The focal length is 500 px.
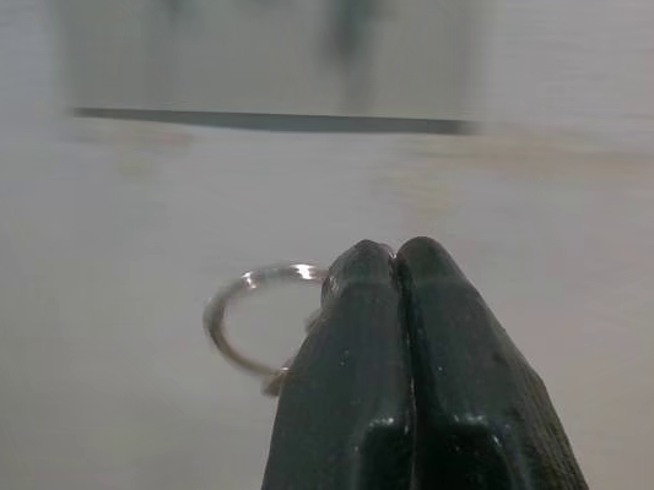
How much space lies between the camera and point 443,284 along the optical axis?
0.074m

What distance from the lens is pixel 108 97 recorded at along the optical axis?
1.247ft

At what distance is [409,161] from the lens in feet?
1.092

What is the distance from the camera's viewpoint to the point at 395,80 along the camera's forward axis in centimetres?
31.0

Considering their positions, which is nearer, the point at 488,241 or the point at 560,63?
the point at 560,63

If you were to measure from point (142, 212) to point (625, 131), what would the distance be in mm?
359

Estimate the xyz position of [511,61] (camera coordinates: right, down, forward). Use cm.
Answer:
(11.0, -10.9, 28.8)

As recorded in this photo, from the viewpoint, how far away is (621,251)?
1.052 ft

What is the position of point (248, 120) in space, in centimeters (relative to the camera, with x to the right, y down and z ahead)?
(-5.5, -8.8, 35.3)

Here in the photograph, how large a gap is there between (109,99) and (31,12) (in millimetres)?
80

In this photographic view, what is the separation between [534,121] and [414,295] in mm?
267

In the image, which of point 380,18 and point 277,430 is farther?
point 380,18

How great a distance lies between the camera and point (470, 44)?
289 millimetres

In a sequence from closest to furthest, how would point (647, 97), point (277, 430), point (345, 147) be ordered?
point (277, 430), point (647, 97), point (345, 147)

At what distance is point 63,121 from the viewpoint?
403 millimetres

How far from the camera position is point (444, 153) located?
324 mm

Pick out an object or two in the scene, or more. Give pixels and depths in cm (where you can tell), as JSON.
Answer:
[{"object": "pale wall", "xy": [619, 314]}, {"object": "thin silver key ring", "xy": [241, 316]}, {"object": "blurred grey panel", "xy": [275, 55], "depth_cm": 32.5}]

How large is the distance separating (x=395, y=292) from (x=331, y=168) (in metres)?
0.281
